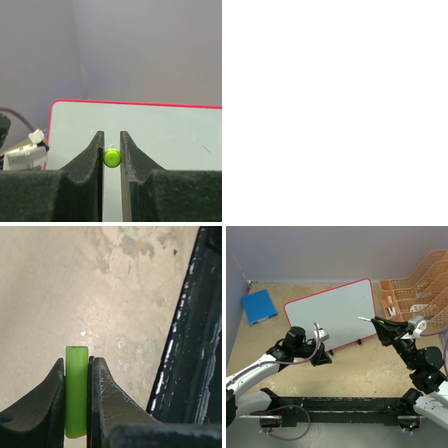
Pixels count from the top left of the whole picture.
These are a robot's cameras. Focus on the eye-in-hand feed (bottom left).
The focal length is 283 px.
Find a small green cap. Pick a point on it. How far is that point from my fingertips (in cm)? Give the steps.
Where the fingertips would meet: at (84, 365), depth: about 14.8 cm
Small green cap: at (76, 389), depth: about 12.6 cm
Forward = object depth - fingertip depth = 12.6 - 14.8 = -2.2 cm
Right of the fingertips: about -0.2 cm
Down from the fingertips: about 0.8 cm
Distance = sqrt(forward^2 + right^2 + down^2) = sqrt((-2.2)^2 + (-0.2)^2 + 0.8^2) = 2.3 cm
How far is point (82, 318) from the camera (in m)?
0.291
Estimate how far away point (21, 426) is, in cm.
6.6
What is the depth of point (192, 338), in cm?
34.0
